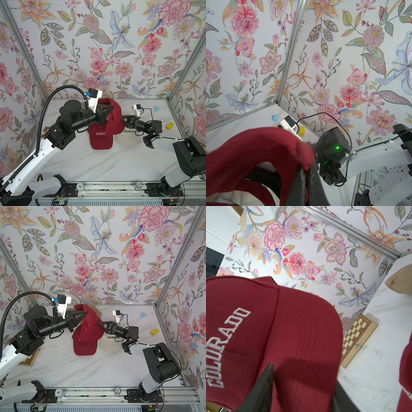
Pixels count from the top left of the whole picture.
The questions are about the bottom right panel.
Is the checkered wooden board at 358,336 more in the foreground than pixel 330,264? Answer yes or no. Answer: yes
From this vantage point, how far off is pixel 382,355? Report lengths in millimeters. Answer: approx. 418mm
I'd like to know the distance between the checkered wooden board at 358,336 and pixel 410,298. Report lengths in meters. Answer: approx. 0.224m
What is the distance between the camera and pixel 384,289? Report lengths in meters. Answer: approx. 0.597m
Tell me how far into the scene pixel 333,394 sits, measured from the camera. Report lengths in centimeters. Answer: approx. 7.1cm
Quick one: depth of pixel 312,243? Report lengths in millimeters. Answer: approx. 707mm
